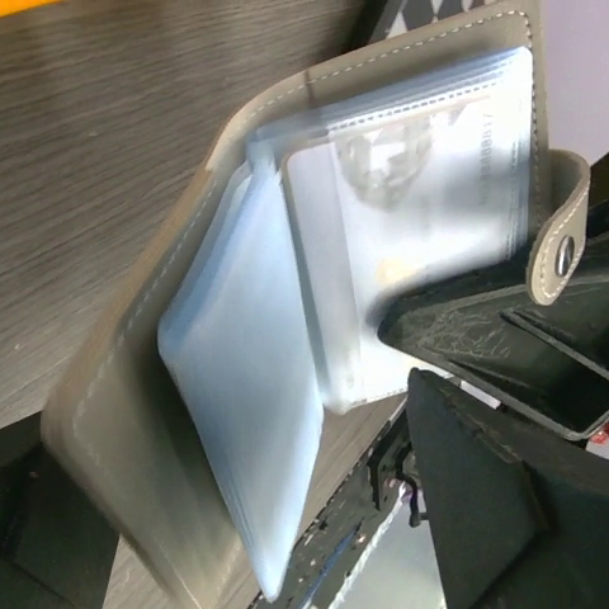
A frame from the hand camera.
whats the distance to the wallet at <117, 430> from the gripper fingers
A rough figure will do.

3 in

